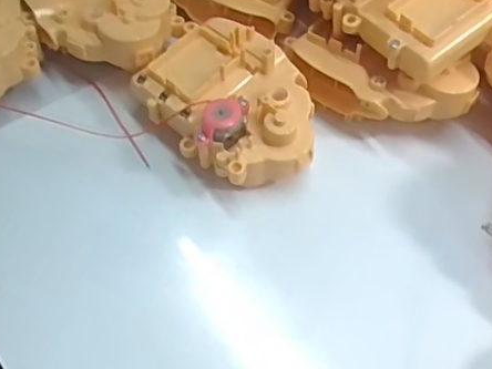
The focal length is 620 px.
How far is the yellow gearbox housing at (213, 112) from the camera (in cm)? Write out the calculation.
Endpoints: (178, 38), (293, 176)
Actual size ≈ 9.4 cm
Size in the image = √((293 − 178)² + (176 − 38)²) = 180 px
Distance from the camera = focal length × actual size / size in the image = 620 × 9.4 / 180 = 32.4 cm
